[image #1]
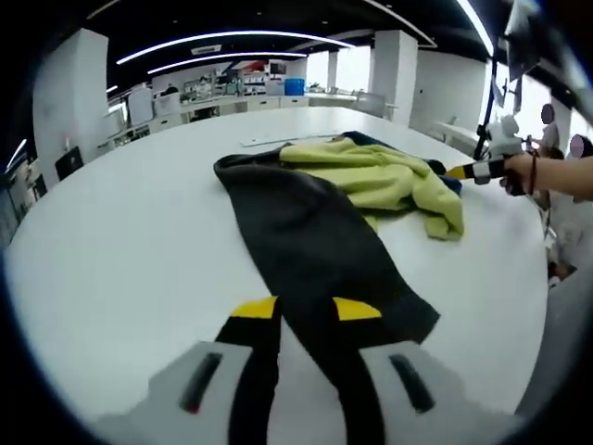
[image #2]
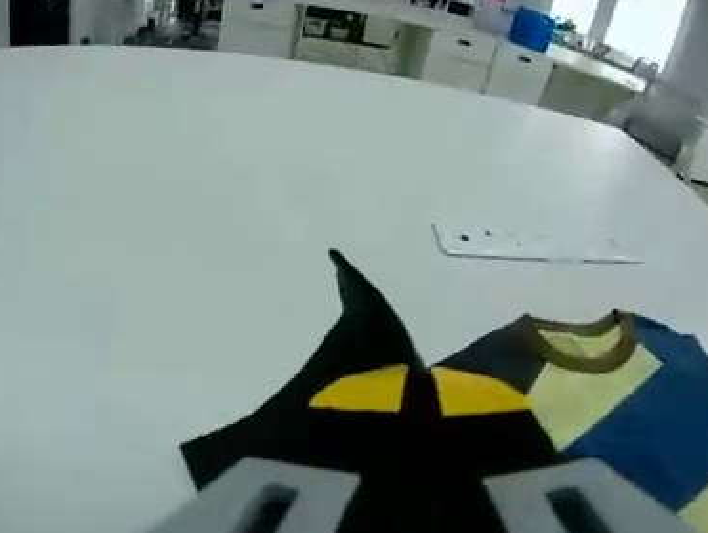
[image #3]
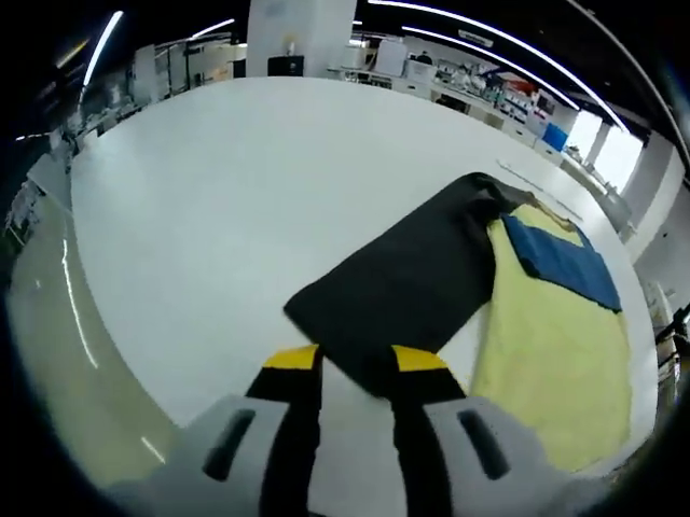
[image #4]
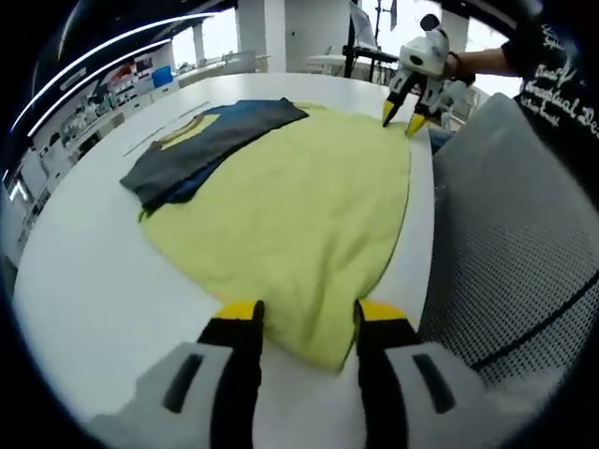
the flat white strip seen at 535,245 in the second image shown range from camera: 43.7 cm
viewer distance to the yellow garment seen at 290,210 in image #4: 17.4 cm
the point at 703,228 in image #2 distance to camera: 57.0 cm
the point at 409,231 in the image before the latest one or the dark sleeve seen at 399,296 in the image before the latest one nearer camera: the dark sleeve seen at 399,296 in the image before the latest one
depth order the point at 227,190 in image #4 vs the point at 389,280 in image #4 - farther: the point at 227,190 in image #4
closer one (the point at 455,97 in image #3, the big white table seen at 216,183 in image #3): the big white table seen at 216,183 in image #3
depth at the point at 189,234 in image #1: 18.0 cm
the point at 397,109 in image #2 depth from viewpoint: 68.9 cm
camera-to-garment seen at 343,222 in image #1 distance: 18.1 cm
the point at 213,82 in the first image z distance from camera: 423.3 cm
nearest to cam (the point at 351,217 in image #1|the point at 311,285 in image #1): the point at 311,285 in image #1
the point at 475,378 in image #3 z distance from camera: 11.8 cm
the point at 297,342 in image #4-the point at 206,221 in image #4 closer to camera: the point at 297,342 in image #4
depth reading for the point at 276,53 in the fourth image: 317.7 cm
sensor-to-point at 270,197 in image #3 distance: 20.8 cm
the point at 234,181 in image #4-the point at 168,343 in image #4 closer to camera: the point at 168,343 in image #4
